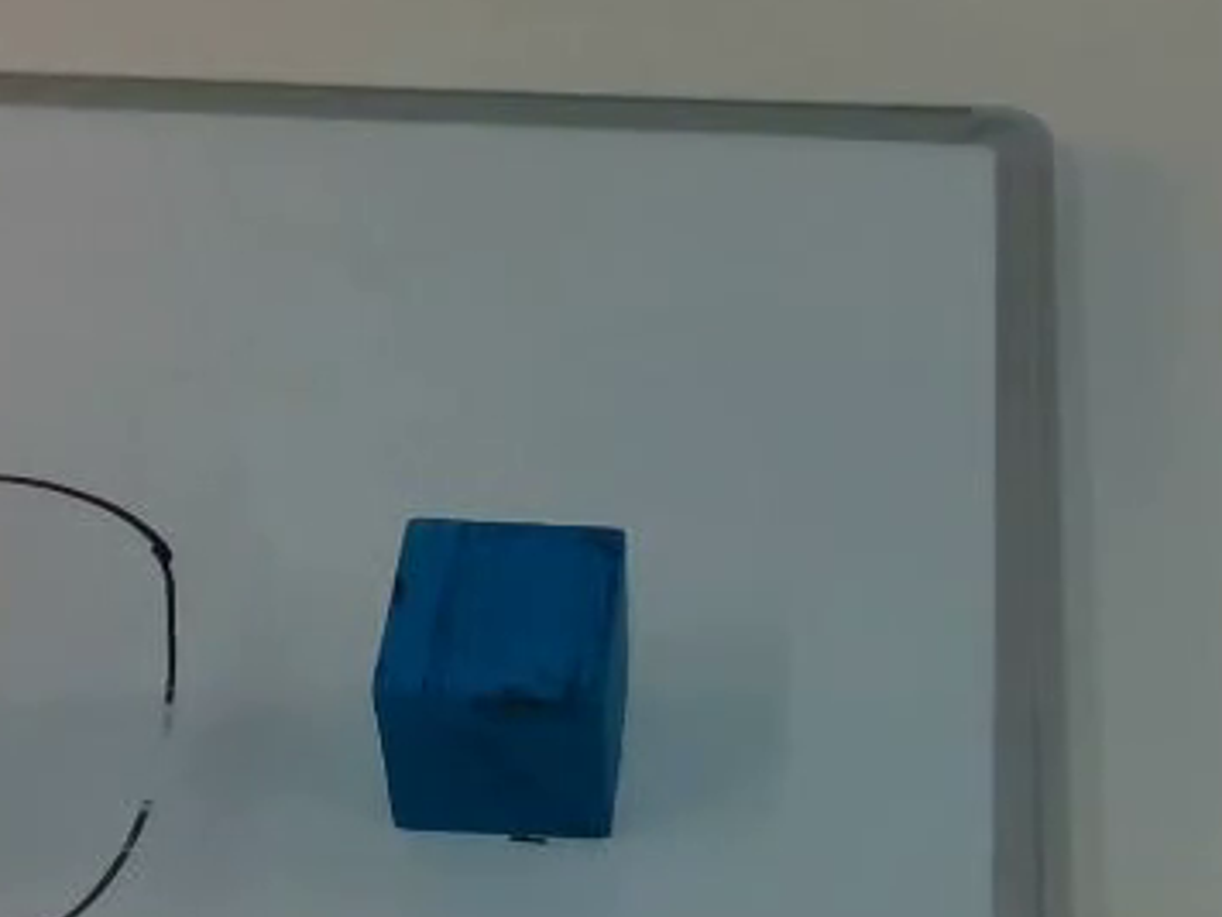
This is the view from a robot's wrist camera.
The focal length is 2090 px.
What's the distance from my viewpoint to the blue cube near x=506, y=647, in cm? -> about 42.9 cm
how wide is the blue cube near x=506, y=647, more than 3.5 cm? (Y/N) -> Y
